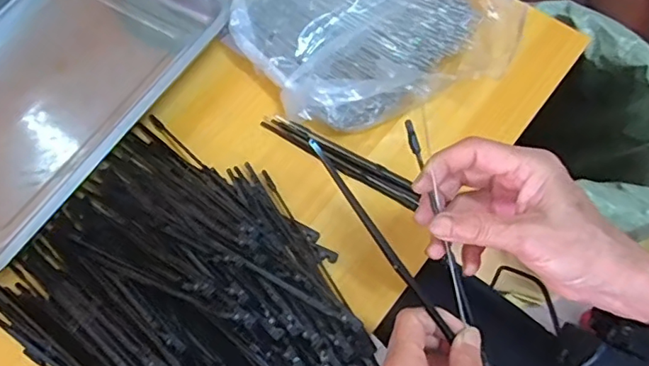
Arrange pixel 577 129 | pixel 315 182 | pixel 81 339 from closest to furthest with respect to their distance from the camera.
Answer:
pixel 81 339 < pixel 315 182 < pixel 577 129

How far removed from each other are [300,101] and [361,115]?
56 mm

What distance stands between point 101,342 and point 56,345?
0.135 ft

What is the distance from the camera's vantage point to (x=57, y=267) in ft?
1.37

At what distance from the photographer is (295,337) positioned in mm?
368

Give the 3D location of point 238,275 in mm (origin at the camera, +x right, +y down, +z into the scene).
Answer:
(-64, 68, 387)

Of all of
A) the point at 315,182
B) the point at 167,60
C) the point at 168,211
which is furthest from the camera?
the point at 167,60

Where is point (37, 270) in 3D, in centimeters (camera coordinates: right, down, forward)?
(-23.4, 7.1, 42.2)

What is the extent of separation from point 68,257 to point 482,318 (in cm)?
34.3

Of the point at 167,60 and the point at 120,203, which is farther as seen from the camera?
the point at 167,60

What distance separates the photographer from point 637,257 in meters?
0.30

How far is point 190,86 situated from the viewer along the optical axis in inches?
20.27

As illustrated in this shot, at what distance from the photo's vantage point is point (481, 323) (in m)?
0.46

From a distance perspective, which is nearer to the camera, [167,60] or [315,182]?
[315,182]

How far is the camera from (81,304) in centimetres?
39.6

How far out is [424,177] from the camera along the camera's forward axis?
32.7 cm

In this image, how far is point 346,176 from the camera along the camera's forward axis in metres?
0.47

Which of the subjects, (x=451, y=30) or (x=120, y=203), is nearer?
(x=120, y=203)

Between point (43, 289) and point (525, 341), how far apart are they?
0.39 meters

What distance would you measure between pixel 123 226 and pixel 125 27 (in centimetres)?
24.0

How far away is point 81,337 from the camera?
38.3 centimetres

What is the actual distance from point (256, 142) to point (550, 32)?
321 millimetres

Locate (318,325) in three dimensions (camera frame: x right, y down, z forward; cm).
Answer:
(-0.5, 10.3, 38.2)
